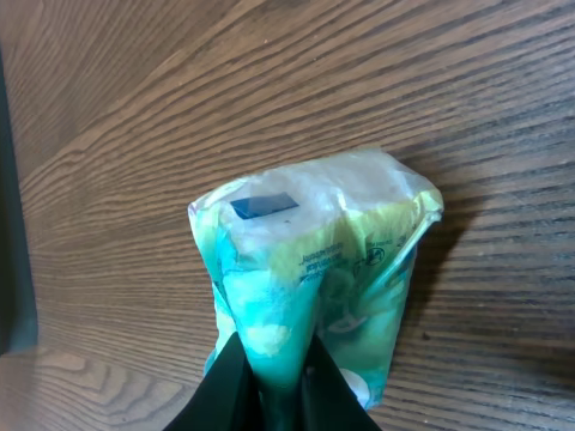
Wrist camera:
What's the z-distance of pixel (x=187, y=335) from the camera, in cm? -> approximately 19.6 cm
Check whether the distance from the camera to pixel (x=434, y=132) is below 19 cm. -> yes
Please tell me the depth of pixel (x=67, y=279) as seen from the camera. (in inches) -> approximately 11.9 in
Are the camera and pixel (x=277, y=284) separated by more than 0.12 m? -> no
